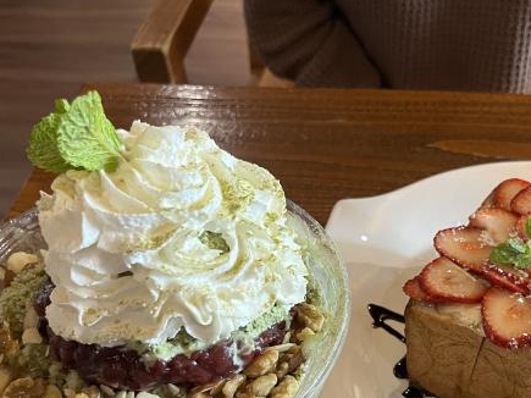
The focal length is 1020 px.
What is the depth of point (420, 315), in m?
0.52
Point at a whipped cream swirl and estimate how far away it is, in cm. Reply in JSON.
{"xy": [169, 244], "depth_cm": 41.5}
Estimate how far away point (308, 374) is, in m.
0.44
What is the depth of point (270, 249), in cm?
44.2
